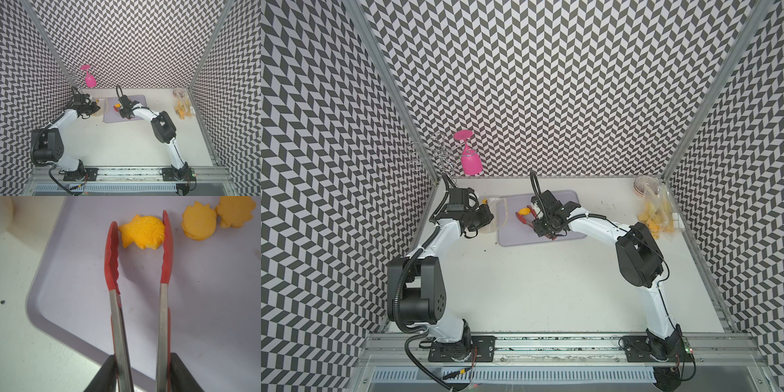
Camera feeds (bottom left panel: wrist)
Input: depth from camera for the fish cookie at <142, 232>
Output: The distance between the lens and the fish cookie at <142, 232> is 13.0 centimetres.
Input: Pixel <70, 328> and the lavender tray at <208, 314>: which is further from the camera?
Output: Comparing how far pixel <70, 328> and the lavender tray at <208, 314> are from the camera, the farther is pixel <70, 328>.
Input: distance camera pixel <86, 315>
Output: The depth of pixel <86, 315> is 15.2 centimetres.
